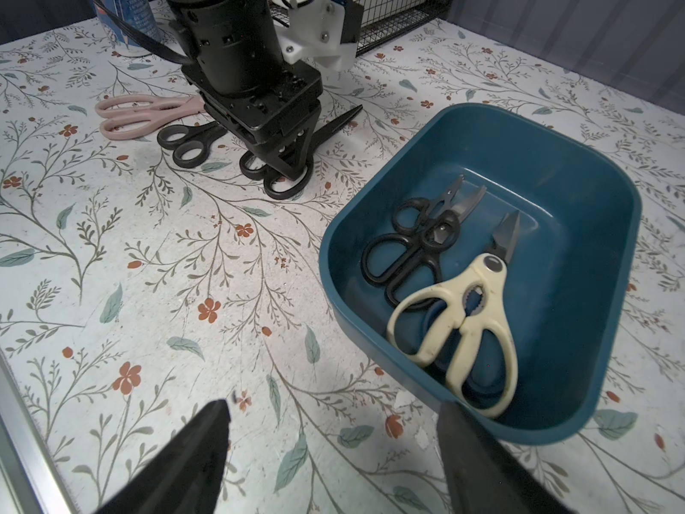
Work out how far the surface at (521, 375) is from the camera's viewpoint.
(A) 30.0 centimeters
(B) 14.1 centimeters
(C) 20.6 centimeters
C
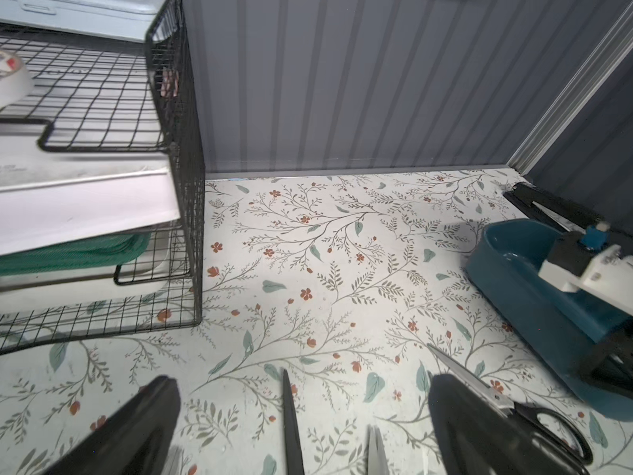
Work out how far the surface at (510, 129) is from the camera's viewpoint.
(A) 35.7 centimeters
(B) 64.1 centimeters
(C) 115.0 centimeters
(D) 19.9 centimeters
B
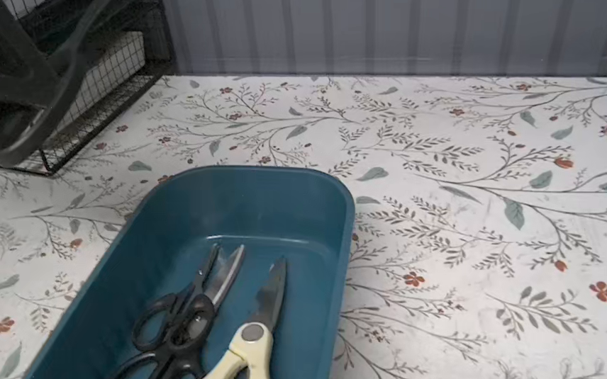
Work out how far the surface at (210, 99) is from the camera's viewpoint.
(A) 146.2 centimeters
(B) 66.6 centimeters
B
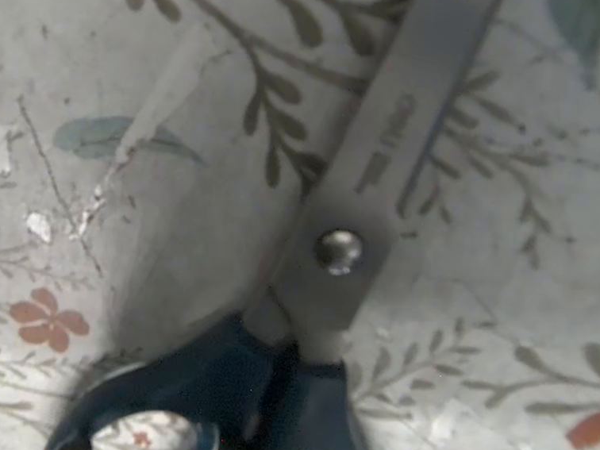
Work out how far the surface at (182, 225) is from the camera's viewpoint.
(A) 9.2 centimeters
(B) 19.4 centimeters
A
